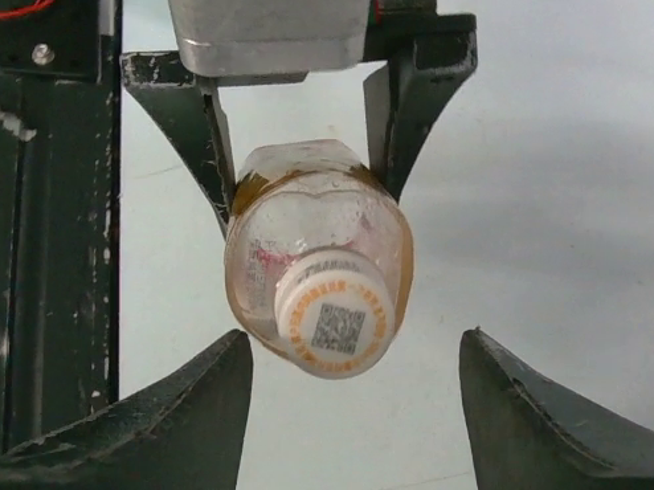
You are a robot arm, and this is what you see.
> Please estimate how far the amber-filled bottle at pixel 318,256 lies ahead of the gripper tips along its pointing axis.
Looks like 1.6 centimeters.
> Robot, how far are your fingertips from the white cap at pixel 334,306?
Something like 1.3 centimeters.
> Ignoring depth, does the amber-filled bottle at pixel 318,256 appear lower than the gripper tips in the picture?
No.
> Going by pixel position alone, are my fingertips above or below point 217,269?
The fingertips appear below point 217,269 in the image.
